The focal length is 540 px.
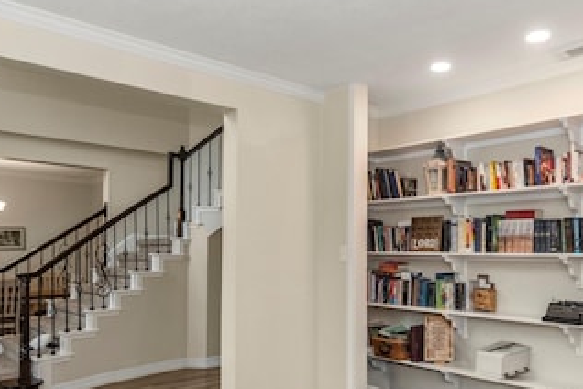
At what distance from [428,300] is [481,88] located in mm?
1691

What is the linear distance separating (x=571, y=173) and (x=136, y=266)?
16.3 feet

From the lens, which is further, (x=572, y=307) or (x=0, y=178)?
(x=0, y=178)

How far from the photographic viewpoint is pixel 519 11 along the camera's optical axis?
295 cm

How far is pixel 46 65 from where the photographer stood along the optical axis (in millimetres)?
3279

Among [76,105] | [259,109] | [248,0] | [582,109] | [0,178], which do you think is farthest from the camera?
[0,178]

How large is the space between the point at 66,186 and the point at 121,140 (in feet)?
12.7

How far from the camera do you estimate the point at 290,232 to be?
14.2 feet

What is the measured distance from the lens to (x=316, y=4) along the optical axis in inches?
118

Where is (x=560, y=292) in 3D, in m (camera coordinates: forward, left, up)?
(3.48, -1.84, -0.67)

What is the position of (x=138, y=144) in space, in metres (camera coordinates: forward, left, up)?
(7.16, 1.88, 0.61)

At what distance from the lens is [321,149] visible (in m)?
4.55

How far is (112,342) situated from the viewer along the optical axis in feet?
18.9

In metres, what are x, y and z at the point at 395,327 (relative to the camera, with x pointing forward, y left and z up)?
(4.34, -0.86, -1.10)

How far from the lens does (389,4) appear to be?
296 centimetres

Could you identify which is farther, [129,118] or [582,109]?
[129,118]

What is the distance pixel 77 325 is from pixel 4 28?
11.4 ft

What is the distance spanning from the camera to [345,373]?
4.12 metres

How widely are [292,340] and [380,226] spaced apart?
1.19 metres

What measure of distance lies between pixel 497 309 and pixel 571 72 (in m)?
1.75

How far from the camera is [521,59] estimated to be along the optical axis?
3.65 m

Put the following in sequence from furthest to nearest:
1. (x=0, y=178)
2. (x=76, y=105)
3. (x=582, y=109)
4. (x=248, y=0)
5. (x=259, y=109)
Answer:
(x=0, y=178), (x=76, y=105), (x=259, y=109), (x=582, y=109), (x=248, y=0)

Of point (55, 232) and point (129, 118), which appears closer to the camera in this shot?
point (129, 118)
